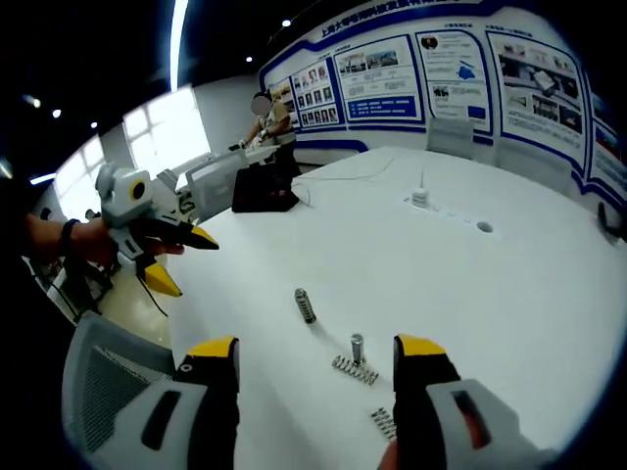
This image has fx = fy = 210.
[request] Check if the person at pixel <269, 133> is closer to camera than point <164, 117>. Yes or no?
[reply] Yes.
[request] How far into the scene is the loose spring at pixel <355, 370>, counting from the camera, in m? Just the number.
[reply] 0.192
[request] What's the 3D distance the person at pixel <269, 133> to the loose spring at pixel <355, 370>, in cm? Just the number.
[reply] 239.1
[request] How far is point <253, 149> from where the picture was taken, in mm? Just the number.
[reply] 2257
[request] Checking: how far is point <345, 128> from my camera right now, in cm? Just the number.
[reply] 259.6
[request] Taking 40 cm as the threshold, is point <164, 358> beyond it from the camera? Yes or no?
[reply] No.
